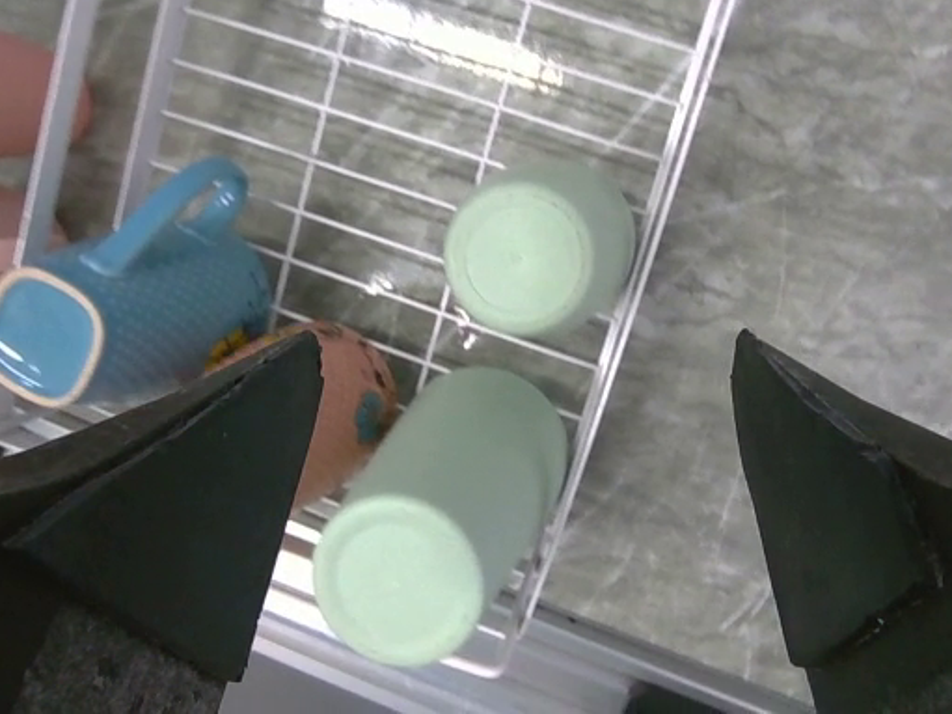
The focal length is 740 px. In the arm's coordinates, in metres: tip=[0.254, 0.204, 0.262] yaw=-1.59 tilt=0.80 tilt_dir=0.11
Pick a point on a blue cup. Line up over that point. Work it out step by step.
Blue cup: at (116, 317)
Spot straight below the gripper: (574, 294)
Offset right in the image ≈ -0.177 m
Offset up in the image ≈ -0.012 m
Image right, in the arm's axes = (cos(yaw), sin(yaw)) = (cos(-1.59), sin(-1.59)) = (-0.019, -1.000)
Image up, in the arm's axes = (-sin(yaw), cos(yaw)) = (1.000, -0.019)
Move = offset right × image right + offset up × image up = -0.177 × (-0.019, -1.000) + (-0.012) × (1.000, -0.019) = (-0.009, 0.177) m
Goal = tip + move = (0.254, 0.204) + (-0.009, 0.177) = (0.245, 0.381) m
Length of the move = √((-0.009)² + 0.177²) = 0.177 m
Lined up before the move (within 0.02 m)? 0.177 ≥ 0.02, so no
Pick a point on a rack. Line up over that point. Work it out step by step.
Rack: at (377, 34)
Spot straight below the gripper: (574, 294)
Offset right in the image ≈ -0.124 m
Offset up in the image ≈ 0.124 m
Image right, in the arm's axes = (cos(yaw), sin(yaw)) = (cos(-1.59), sin(-1.59)) = (-0.019, -1.000)
Image up, in the arm's axes = (-sin(yaw), cos(yaw)) = (1.000, -0.019)
Move = offset right × image right + offset up × image up = -0.124 × (-0.019, -1.000) + 0.124 × (1.000, -0.019) = (0.126, 0.122) m
Goal = tip + move = (0.254, 0.204) + (0.126, 0.122) = (0.380, 0.326) m
Length of the move = √(0.126² + 0.122²) = 0.175 m
Lined up before the move (within 0.02 m)? 0.175 ≥ 0.02, so no
